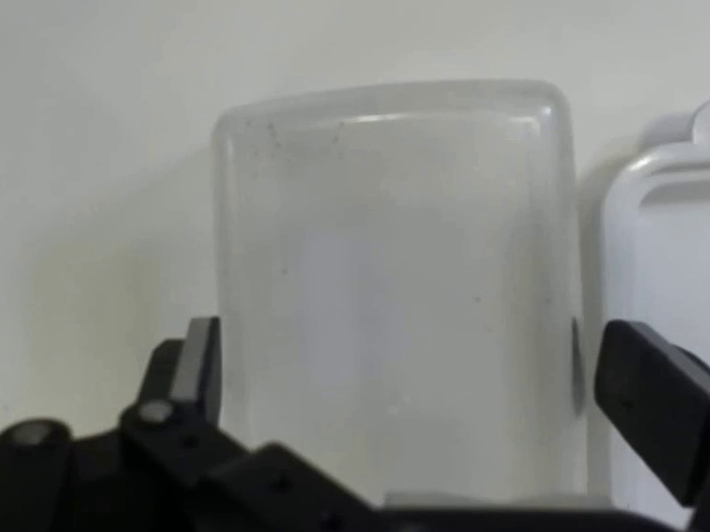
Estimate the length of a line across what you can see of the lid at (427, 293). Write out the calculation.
Physical span ≈ 11.0 cm
Opposite edges: (220, 305), (578, 286)
Apparent span = √((578 - 220)² + (305 - 286)²) = 359 px
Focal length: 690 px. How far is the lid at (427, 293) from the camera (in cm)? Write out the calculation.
Distance from the camera = focal length × physical span / apparent span = 690 × 11.0 / 359 = 21.1 cm
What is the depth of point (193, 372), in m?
0.130
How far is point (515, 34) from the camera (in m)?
0.204
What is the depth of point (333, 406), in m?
0.213
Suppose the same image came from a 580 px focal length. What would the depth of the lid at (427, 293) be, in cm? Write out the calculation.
Distance from the camera = focal length × physical span / apparent span = 580 × 11.0 / 359 = 17.8 cm
